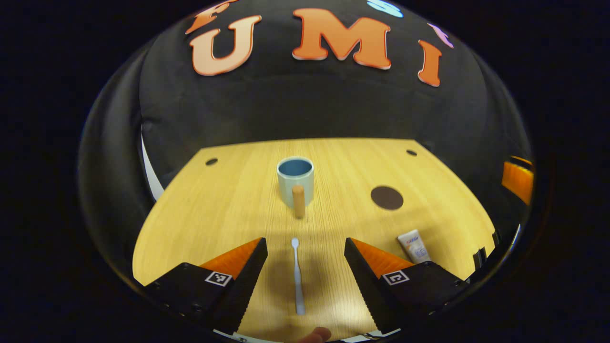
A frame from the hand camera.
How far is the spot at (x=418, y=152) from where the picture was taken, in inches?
20.9
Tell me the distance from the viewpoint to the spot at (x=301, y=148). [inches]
22.0
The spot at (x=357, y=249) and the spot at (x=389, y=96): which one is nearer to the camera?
spot at (x=357, y=249)
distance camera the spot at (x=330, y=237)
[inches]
10.2
